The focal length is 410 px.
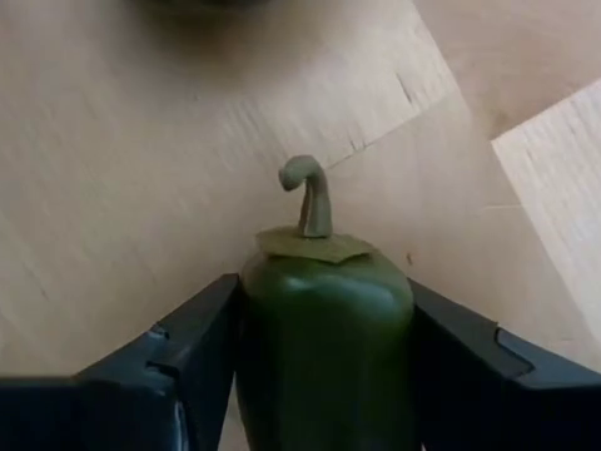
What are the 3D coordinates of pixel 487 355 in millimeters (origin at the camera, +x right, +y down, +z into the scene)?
(31, 21, 68)

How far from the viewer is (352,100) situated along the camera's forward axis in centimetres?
10.4

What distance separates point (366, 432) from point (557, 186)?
7.7 cm

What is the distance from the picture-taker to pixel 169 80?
10.2cm

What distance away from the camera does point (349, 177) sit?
0.106 metres

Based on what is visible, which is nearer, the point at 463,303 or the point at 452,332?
the point at 452,332

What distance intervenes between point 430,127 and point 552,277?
0.166 feet

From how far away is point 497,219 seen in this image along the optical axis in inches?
4.21

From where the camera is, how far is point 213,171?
0.343 feet

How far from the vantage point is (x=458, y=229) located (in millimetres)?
107

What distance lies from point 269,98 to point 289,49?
0.52 inches

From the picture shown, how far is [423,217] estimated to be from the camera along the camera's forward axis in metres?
0.107

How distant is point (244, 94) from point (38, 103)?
0.178ft

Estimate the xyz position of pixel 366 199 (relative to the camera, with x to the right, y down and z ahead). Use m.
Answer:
(0.017, -0.007, 0.106)

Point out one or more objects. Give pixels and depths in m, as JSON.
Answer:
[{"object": "green pepper", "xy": [326, 338], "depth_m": 0.081}, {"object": "curled stem", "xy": [311, 194], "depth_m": 0.095}]

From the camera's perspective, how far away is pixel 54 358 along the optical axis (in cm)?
10.7

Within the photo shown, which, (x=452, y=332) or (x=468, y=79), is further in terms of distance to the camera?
(x=468, y=79)
